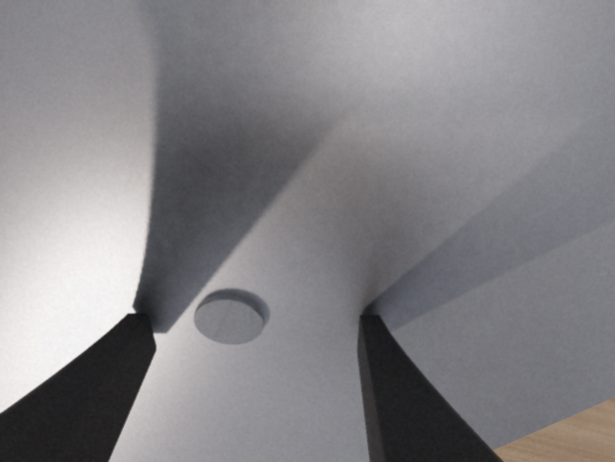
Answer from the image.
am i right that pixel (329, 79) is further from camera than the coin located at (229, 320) nope
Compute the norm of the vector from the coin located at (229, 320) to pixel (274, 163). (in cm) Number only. 4.8
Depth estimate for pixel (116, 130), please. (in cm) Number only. 7.4
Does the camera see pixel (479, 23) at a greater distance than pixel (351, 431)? nope
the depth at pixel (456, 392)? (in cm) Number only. 12.8
